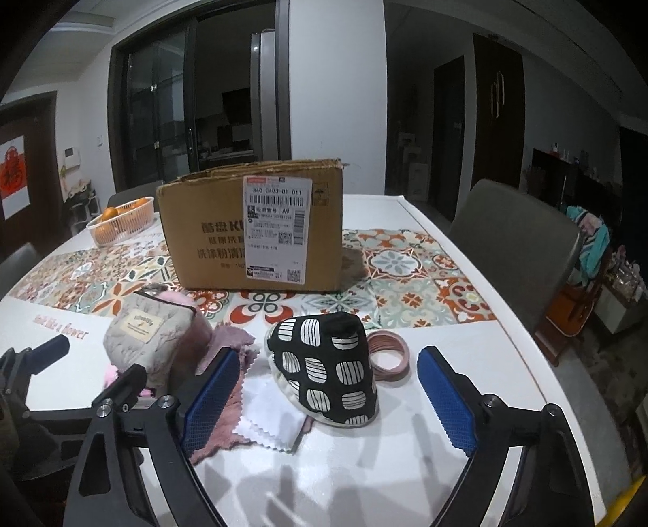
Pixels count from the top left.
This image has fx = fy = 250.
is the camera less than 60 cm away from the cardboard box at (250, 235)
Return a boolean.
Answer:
true
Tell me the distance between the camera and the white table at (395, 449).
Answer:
It's 14.5 cm away.
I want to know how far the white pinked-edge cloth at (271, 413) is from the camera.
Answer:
Somewhere near 15.9 cm.
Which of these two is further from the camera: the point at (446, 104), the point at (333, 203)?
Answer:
the point at (446, 104)
